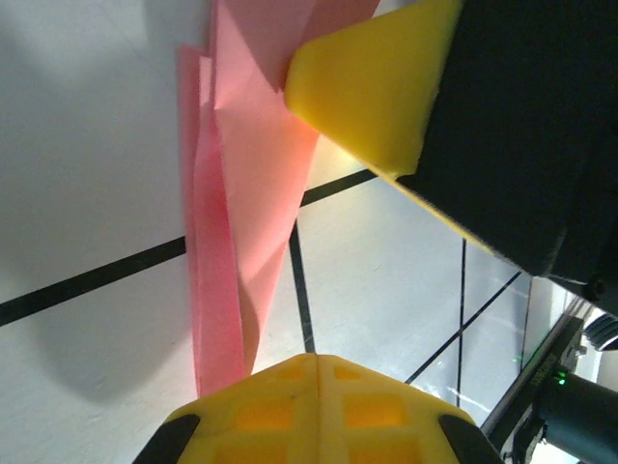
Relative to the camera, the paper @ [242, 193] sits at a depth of nine centimetres.
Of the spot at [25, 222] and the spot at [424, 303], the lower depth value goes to the spot at [25, 222].
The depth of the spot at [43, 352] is seven centimetres.
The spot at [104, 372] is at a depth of eight centimetres.
